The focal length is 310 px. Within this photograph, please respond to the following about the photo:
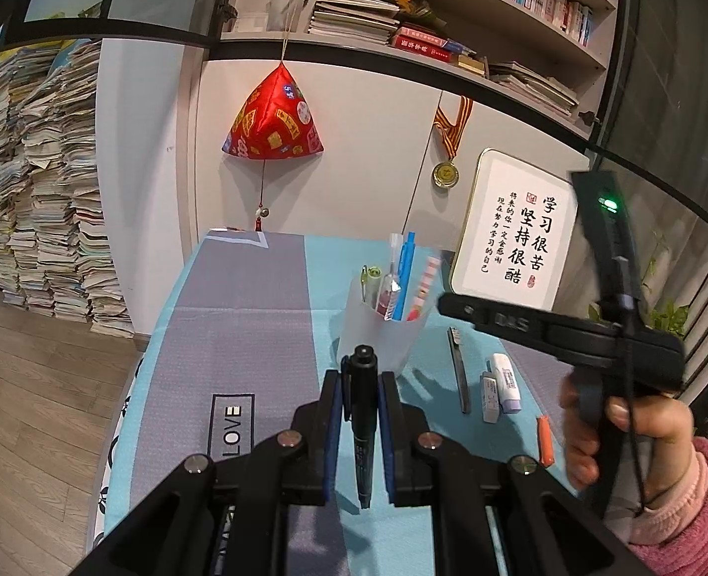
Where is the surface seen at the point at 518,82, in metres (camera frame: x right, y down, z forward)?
(0.462, -0.599, 0.636)

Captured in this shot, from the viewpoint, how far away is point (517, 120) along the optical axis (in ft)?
1.947

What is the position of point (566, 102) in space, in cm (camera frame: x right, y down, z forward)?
(65.6, -59.6, 65.1)

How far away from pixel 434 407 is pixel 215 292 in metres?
0.289

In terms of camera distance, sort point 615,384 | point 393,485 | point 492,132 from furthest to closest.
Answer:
point 492,132, point 615,384, point 393,485

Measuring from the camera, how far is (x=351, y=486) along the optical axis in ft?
0.667

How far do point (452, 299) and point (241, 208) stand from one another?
0.604 meters

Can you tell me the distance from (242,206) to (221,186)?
7.2cm

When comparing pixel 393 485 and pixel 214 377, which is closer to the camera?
pixel 393 485

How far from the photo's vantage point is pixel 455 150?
0.627m

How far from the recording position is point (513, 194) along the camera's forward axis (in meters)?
0.412

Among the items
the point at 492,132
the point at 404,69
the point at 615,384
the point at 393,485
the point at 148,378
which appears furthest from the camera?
the point at 492,132

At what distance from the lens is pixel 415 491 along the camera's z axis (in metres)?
0.063

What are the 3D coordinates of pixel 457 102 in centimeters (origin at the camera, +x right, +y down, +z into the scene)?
(22.8, -42.1, 57.0)

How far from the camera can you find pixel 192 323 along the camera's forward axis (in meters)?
0.307

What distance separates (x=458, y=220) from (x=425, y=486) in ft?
2.536

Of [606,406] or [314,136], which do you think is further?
[314,136]

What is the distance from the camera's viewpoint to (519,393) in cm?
29.2

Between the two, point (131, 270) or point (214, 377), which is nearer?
point (214, 377)

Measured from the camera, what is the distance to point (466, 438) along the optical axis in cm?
25.4

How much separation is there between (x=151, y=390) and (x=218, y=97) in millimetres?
581

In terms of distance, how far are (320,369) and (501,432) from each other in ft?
0.658

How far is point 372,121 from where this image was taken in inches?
23.12
